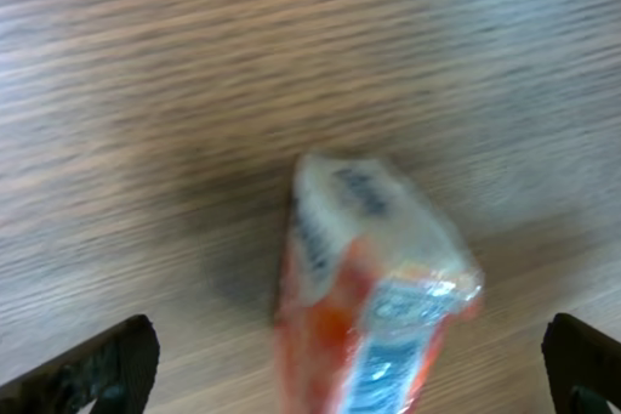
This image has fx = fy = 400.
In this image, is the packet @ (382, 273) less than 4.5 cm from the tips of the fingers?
yes
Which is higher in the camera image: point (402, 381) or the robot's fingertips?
the robot's fingertips
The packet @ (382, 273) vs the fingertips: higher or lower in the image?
higher
